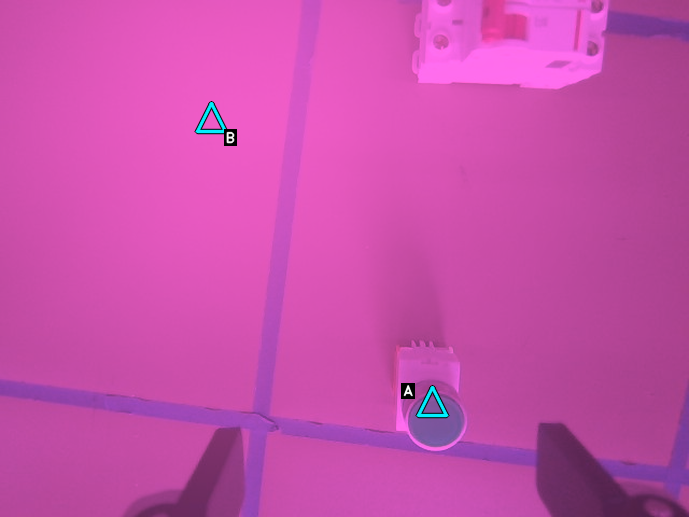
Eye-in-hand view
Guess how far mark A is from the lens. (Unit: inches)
8.7
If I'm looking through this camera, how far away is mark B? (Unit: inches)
10.4
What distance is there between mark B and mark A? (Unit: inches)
7.2
